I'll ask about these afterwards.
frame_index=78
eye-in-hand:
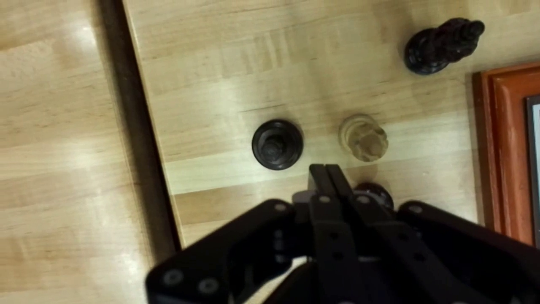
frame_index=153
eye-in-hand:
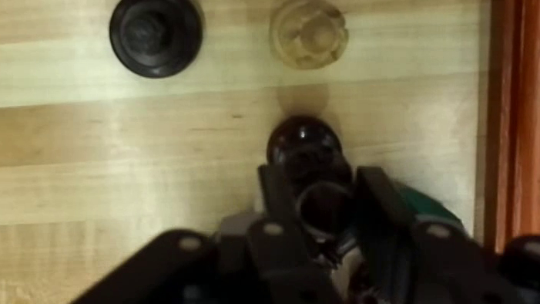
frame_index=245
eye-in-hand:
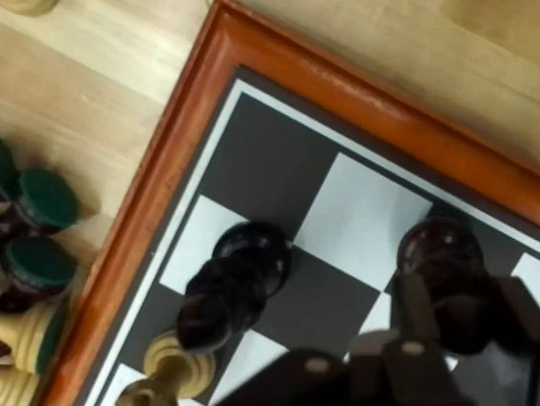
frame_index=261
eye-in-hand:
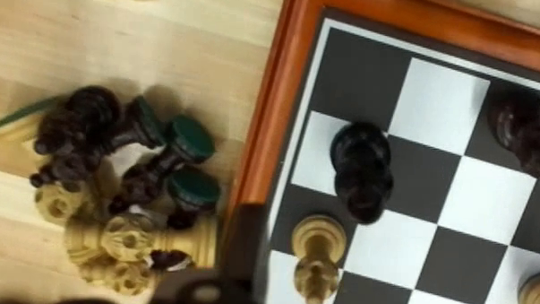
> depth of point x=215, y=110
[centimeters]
34.9 centimeters
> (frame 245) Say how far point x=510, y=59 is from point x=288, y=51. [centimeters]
8.5 centimeters
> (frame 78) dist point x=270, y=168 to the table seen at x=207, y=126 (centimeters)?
5.7 centimeters
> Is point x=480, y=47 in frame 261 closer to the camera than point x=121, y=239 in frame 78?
no
